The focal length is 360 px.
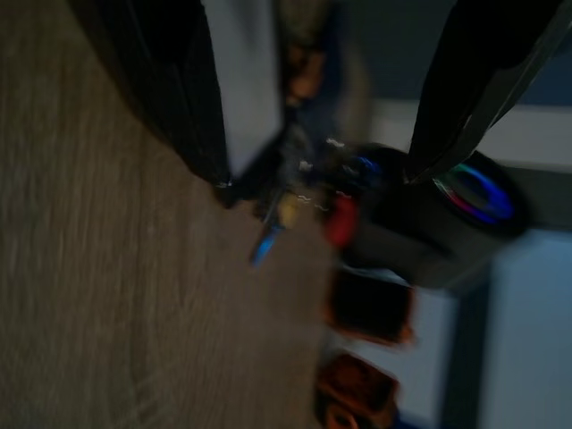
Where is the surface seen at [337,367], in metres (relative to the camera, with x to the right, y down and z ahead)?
(0.065, 0.175, 0.421)

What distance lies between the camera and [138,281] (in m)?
0.109

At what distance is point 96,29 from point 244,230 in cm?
10.5

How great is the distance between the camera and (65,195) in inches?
3.17

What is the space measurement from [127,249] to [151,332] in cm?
3.4

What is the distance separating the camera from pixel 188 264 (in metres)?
0.132

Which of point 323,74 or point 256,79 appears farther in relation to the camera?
point 323,74

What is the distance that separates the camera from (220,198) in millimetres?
143

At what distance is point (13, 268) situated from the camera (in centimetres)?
7.3

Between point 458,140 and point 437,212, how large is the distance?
0.267 m

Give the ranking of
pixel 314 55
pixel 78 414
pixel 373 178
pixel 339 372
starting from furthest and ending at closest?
pixel 339 372 → pixel 373 178 → pixel 314 55 → pixel 78 414

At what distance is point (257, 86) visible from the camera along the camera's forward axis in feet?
0.507

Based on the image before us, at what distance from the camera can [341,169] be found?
295 mm

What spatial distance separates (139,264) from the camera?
0.354 feet

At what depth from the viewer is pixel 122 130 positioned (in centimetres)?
8.9

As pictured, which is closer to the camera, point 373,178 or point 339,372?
point 373,178

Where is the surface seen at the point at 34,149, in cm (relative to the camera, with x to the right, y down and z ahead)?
(-5.1, -1.5, 7.2)

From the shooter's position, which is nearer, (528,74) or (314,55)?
(528,74)

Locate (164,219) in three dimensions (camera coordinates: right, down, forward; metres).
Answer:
(-0.038, -0.001, 0.115)

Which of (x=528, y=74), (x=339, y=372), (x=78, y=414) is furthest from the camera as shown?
(x=339, y=372)

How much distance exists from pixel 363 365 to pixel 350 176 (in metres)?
0.250

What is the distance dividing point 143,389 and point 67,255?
61 mm

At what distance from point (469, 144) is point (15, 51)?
0.308 ft
